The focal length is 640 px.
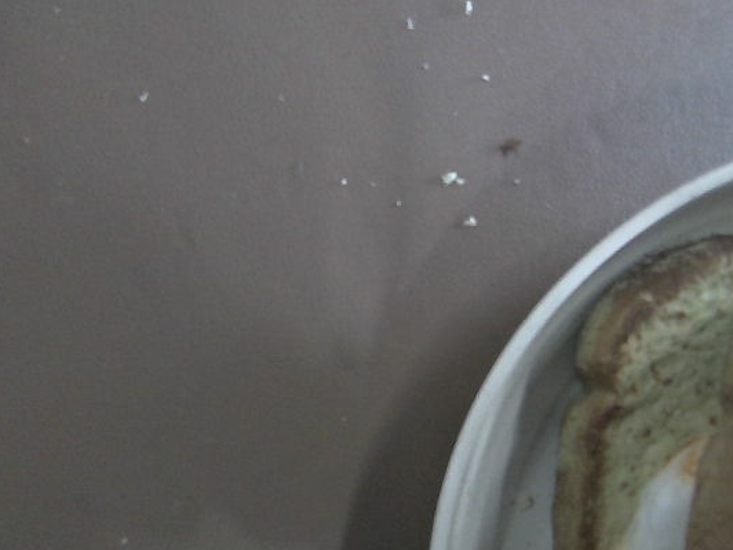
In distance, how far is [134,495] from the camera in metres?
0.14

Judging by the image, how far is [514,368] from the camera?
0.15m

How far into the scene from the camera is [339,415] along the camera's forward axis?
0.15 m

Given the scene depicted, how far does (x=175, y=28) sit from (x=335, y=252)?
0.06 meters

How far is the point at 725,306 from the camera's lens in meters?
0.14

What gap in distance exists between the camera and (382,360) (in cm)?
14.8

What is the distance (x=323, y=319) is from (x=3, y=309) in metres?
0.07

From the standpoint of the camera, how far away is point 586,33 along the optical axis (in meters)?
0.15

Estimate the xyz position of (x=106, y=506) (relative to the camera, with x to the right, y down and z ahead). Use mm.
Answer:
(-56, 50, 142)

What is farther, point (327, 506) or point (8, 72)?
point (327, 506)

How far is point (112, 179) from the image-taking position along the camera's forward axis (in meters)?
0.13

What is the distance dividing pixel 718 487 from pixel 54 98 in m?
0.15

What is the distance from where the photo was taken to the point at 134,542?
0.14 m

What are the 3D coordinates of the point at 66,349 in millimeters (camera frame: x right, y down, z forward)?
(-62, 16, 136)

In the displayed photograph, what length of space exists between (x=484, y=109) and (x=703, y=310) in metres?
0.07

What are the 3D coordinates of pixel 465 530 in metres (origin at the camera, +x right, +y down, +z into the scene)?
(0.024, 0.062, 0.156)

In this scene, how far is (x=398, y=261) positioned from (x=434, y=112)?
3.4 centimetres

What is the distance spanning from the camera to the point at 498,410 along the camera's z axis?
0.15 meters

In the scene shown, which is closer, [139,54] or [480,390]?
[139,54]

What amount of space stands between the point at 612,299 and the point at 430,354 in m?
0.04
